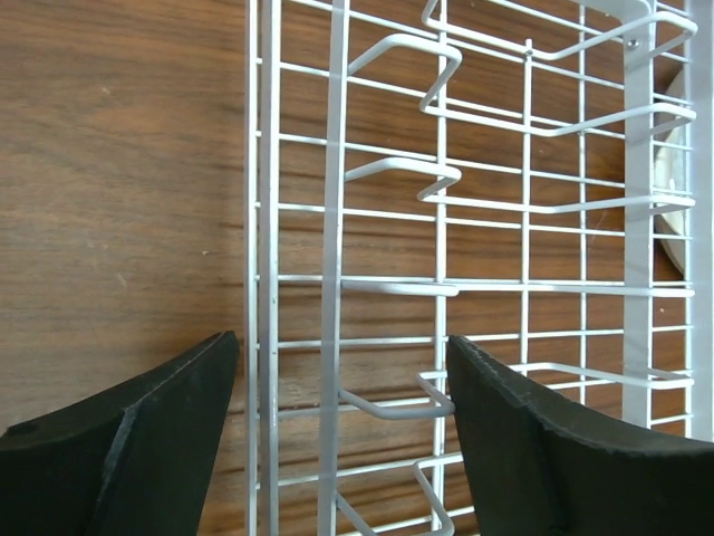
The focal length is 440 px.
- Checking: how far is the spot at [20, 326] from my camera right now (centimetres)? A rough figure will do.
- 17cm.
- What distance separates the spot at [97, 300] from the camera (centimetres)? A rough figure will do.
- 18cm.
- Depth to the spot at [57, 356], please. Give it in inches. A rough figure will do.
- 7in.
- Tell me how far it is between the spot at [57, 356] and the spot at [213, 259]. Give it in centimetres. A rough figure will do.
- 7cm.
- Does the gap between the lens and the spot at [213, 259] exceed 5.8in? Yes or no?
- Yes.
